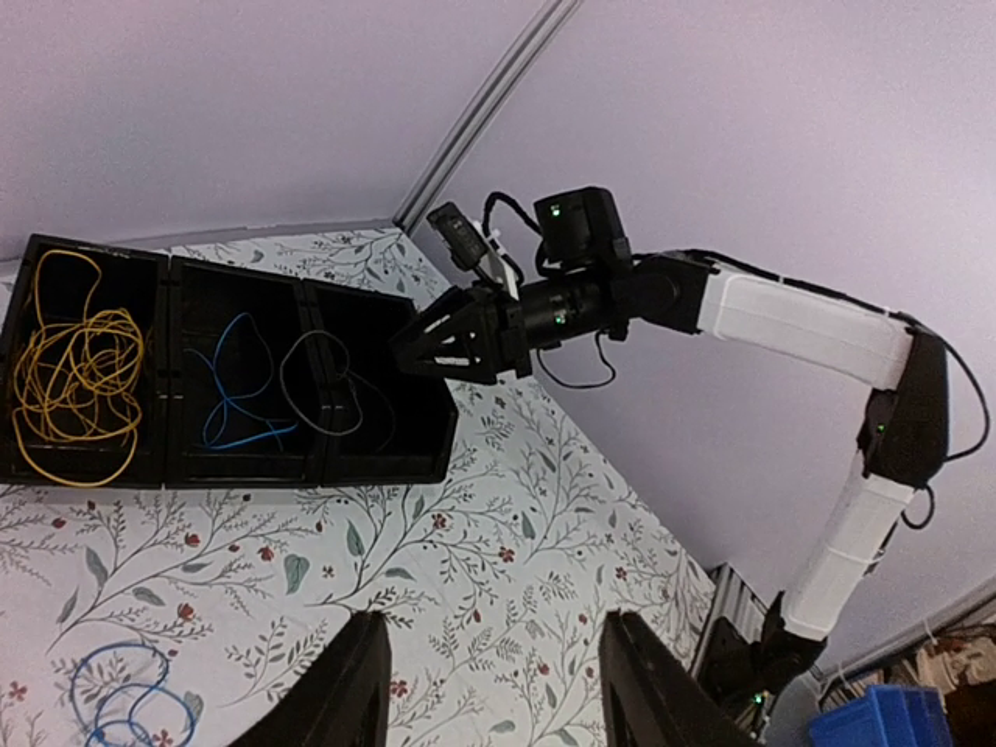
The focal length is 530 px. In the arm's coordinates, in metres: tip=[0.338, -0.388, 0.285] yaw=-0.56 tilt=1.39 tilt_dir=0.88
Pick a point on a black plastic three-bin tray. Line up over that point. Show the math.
Black plastic three-bin tray: at (206, 299)
Spot straight below the gripper: (224, 746)
Gap right in the picture ~ -0.136 m
Gap up in the picture ~ 0.305 m
Picture right, in the arm's axes = (cos(yaw), sin(yaw)) = (cos(-0.56), sin(-0.56)) = (0.847, -0.531)
Picture up, in the arm's axes = (-sin(yaw), cos(yaw)) = (0.531, 0.847)
Move = gap right * picture right + gap up * picture up = -0.136 * (0.847, -0.531) + 0.305 * (0.531, 0.847) = (0.047, 0.331) m
Target = tip + move = (0.338, -0.388) + (0.047, 0.331) = (0.385, -0.057) m
Length of the move = sqrt(0.047**2 + 0.331**2) = 0.334 m
Already lined up (within 0.02 m)? 0.334 >= 0.02, so no
